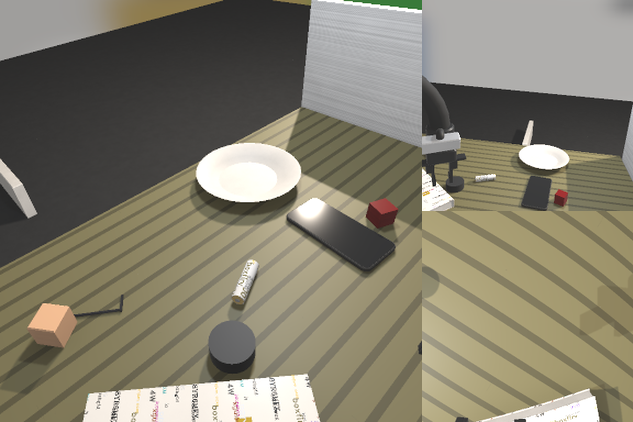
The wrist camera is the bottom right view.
> I need the actual distance from point (628, 412) to point (531, 261), not the on-screen one.
23.7 cm.
> Estimate the real-world distance between point (545, 327) and point (516, 386).
7.9 cm.
> How much distance separates the camera from point (628, 412)?
28.8 cm.
> How distant is point (583, 384) from point (566, 418)?
4.8 cm.
> Say the depth of point (564, 260).
26.1 cm.
